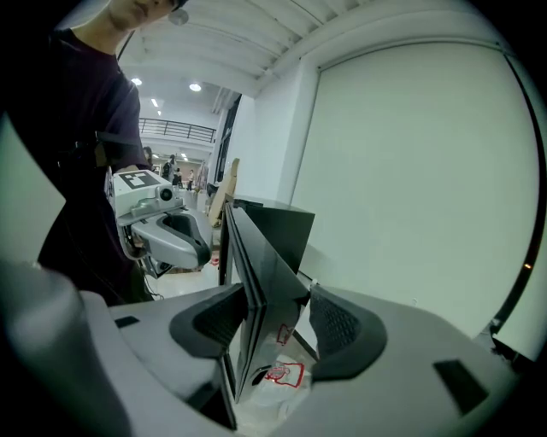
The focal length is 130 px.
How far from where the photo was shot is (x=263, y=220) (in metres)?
0.470

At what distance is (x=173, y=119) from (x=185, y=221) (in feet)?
21.438

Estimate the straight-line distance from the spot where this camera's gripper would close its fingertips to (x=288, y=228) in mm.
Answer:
440

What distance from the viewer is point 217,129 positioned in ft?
14.371

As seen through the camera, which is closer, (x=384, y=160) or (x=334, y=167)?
(x=384, y=160)

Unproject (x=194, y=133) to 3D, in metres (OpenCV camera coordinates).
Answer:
(-3.301, -3.526, 4.192)

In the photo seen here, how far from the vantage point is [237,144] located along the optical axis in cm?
227.9

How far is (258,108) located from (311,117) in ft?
3.605

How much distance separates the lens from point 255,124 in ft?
5.396

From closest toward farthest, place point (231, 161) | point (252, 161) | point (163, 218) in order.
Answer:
point (163, 218), point (252, 161), point (231, 161)

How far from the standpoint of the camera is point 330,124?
0.883 meters

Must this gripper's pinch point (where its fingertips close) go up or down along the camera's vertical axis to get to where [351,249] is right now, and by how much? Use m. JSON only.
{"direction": "down", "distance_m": 0.148}

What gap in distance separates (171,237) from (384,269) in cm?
96.0

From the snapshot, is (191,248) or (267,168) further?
(267,168)

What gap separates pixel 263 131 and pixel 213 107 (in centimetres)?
505.2

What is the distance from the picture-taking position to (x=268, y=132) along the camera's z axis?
1335 mm

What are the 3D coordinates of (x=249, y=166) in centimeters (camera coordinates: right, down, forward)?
(-37.6, -75.7, 174.5)

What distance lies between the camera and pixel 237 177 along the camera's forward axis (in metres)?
2.159

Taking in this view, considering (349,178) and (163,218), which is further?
(349,178)

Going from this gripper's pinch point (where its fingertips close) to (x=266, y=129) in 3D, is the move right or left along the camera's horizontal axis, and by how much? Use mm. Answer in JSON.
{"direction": "left", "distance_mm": 108}

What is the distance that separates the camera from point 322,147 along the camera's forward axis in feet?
3.142

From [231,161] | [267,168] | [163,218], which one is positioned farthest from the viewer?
[231,161]

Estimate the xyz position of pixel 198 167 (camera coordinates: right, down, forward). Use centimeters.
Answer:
(-326.0, -222.5, 481.5)

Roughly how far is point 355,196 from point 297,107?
0.945 meters

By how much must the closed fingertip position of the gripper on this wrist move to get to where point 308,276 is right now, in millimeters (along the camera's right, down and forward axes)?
(292, 440, 965)

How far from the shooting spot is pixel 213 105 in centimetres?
398.9

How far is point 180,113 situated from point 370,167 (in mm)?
6583
